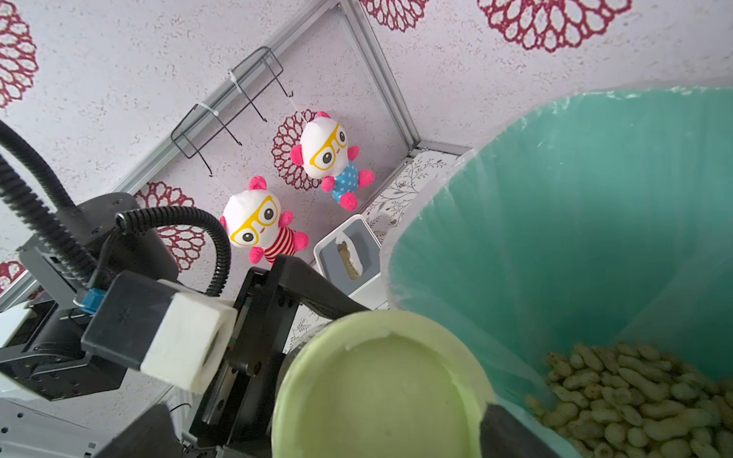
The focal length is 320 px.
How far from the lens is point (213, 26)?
57.1 centimetres

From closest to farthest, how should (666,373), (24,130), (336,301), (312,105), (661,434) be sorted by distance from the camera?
(336,301), (661,434), (666,373), (24,130), (312,105)

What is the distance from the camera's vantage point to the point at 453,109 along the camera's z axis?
0.709m

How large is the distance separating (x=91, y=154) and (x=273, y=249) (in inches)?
14.36

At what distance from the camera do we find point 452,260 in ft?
0.938

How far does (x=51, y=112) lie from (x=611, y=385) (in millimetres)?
817

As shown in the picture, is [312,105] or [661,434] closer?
[661,434]

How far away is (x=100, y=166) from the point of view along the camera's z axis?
53.0 centimetres

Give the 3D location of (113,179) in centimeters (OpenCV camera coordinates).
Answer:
(-47.5, -8.6, 54.7)

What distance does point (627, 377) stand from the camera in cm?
30.2

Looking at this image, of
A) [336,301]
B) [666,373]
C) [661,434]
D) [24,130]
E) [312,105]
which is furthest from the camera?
[312,105]

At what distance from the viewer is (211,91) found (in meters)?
0.597

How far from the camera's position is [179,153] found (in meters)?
0.591

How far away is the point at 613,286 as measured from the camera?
1.051 feet

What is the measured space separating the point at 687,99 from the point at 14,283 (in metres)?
0.885

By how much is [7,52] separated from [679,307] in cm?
85.3

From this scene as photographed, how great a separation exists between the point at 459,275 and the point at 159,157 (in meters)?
0.565

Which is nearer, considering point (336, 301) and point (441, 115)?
point (336, 301)

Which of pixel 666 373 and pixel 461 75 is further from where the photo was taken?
pixel 461 75

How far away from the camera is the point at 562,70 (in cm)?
49.4

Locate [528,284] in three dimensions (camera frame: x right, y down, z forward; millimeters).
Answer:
(152, 51, 327)

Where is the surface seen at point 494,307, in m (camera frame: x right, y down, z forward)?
(0.120, 0.071, 0.322)

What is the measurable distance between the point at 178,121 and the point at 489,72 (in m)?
0.567
